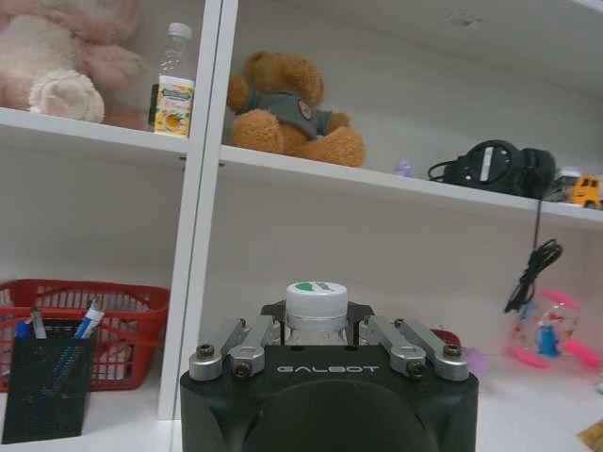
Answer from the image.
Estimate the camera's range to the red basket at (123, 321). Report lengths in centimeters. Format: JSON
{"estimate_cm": 49.2}
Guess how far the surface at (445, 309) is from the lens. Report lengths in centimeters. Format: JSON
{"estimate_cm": 84.0}
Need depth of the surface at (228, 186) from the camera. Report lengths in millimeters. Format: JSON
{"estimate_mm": 688}
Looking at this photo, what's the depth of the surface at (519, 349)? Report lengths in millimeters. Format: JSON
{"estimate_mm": 836}
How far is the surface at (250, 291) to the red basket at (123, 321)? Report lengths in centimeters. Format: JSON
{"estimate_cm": 26.5}
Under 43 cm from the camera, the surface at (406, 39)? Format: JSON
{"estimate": false}
